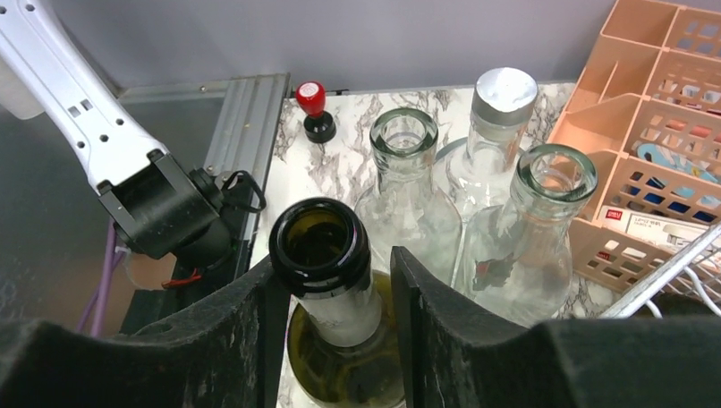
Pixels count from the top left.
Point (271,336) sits 10.8 centimeters from the camera.
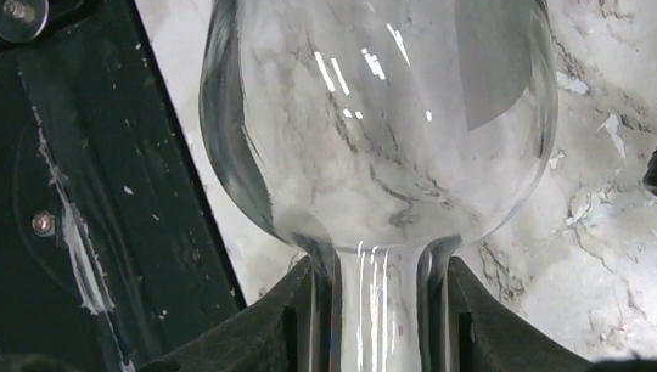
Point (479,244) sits 21.7 centimeters from the camera.
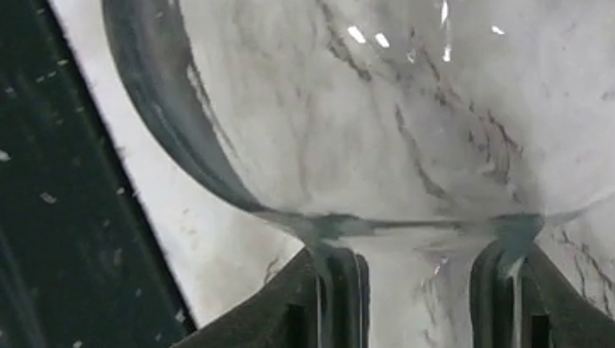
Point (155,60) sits 21.2 centimeters from the camera.
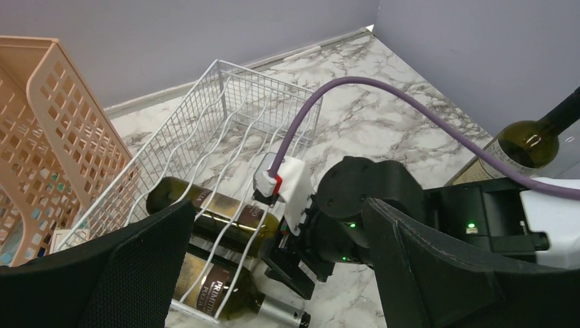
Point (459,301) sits 6.8 centimeters from the camera.
